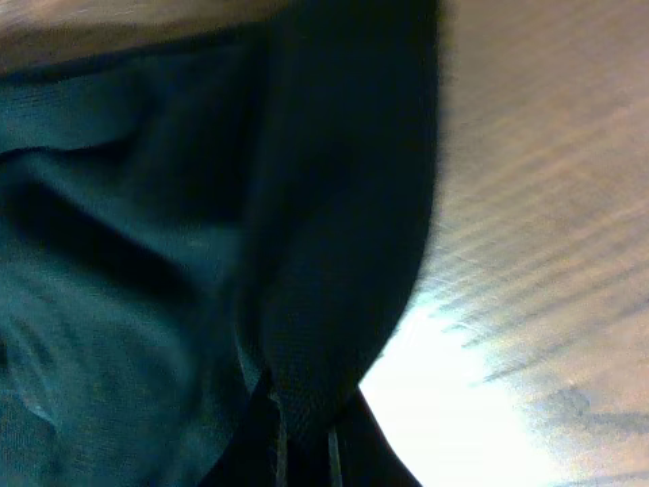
Input: Work out whether pixel (239, 191) or pixel (195, 467) is the more distant one.
Output: Pixel (195, 467)
Input: Which is the closer of the two, pixel (210, 261) or pixel (92, 85)?
Output: Pixel (92, 85)
Input: Can you estimate how far pixel (517, 172) is from pixel (210, 261) in meters?
Output: 0.097 meters
Input: I'm wondering how far pixel (195, 467) is from pixel (353, 117). In meters, please.
Output: 0.139 meters
Input: If I drew a straight line from pixel (503, 72) to pixel (239, 191), how long would it be in meters?
Output: 0.082 meters
Input: Guess how far pixel (353, 117) is from the lens. In meters, please.
Output: 0.125 meters
